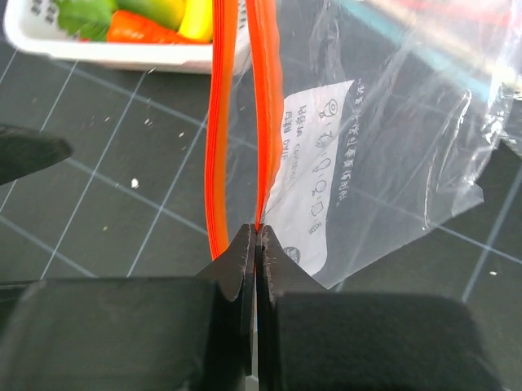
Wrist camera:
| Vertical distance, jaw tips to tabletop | 18.7 centimeters. |
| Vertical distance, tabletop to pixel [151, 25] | 6.9 centimeters. |
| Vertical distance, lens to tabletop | 33.4 centimeters. |
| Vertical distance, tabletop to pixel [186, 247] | 0.0 centimeters. |
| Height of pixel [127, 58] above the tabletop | 10.4 centimeters. |
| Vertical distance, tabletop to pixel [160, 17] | 5.8 centimeters. |
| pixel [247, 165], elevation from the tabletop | 0.0 centimeters. |
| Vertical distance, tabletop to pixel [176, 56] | 10.4 centimeters. |
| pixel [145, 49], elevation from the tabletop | 10.5 centimeters. |
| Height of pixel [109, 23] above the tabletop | 7.8 centimeters. |
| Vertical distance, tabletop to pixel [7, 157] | 20.1 centimeters. |
